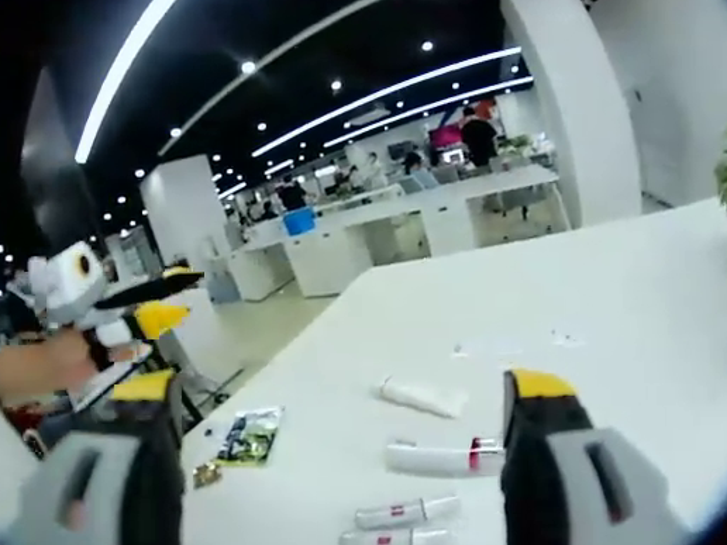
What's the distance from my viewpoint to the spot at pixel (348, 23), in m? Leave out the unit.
2.362
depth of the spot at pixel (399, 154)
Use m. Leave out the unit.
5.106
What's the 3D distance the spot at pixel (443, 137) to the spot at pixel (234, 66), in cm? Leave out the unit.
345.5
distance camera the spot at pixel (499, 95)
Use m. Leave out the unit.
4.595
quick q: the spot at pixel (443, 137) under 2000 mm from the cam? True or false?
false
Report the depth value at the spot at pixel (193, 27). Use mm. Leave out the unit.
1484
